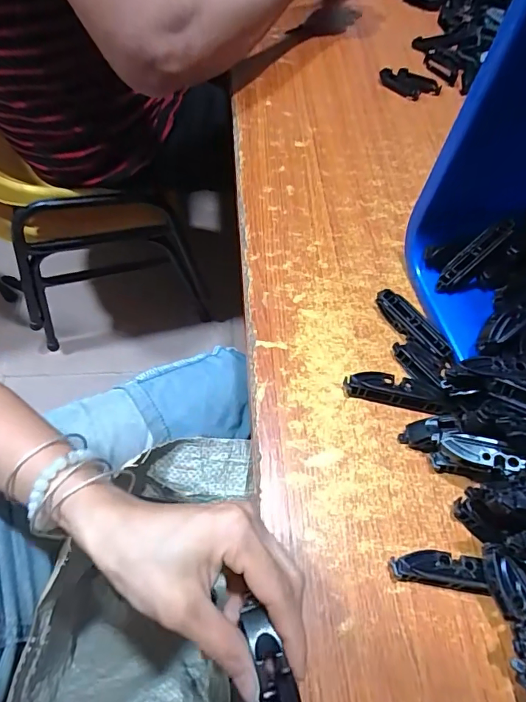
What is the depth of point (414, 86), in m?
0.557
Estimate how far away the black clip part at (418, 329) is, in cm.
38.7
